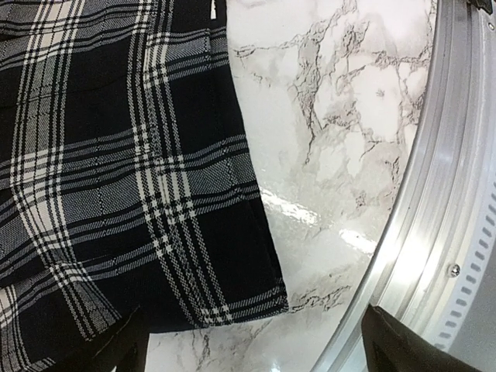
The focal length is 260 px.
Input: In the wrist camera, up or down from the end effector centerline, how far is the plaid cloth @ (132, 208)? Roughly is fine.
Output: 0.03 m up.
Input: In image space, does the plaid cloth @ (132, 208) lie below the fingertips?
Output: No.
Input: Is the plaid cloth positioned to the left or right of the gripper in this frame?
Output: Left.
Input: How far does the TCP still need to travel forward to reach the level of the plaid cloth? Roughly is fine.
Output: Around 0.04 m.
